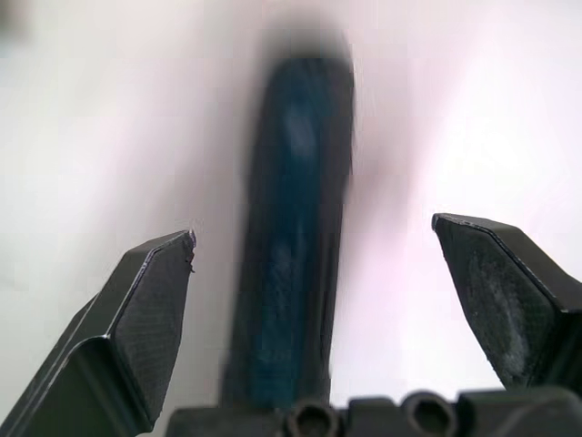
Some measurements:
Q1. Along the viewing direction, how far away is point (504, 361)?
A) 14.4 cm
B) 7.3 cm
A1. B) 7.3 cm

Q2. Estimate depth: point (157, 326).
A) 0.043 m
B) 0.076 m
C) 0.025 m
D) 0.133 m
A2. B) 0.076 m

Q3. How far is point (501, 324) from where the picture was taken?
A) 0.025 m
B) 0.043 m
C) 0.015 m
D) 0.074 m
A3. D) 0.074 m

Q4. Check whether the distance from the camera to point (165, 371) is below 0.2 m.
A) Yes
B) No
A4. A) Yes

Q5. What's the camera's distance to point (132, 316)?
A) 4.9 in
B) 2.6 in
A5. B) 2.6 in

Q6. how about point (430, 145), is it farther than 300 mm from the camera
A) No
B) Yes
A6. A) No

